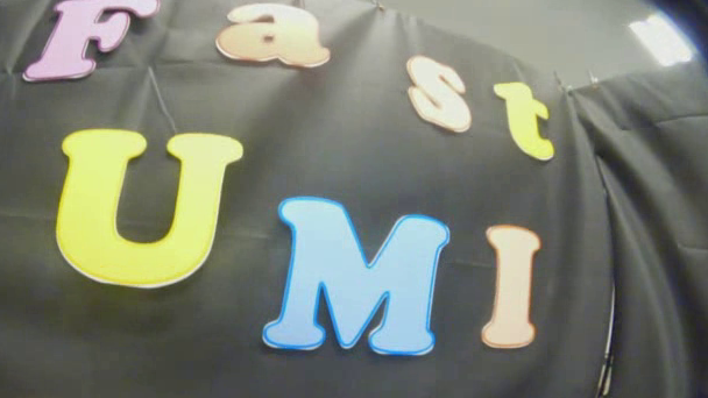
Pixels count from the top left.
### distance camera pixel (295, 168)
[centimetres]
71.5

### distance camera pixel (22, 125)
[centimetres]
53.6

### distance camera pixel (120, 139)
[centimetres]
60.4

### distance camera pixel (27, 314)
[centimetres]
44.3

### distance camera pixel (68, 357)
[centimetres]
45.5

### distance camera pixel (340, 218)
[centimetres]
71.8

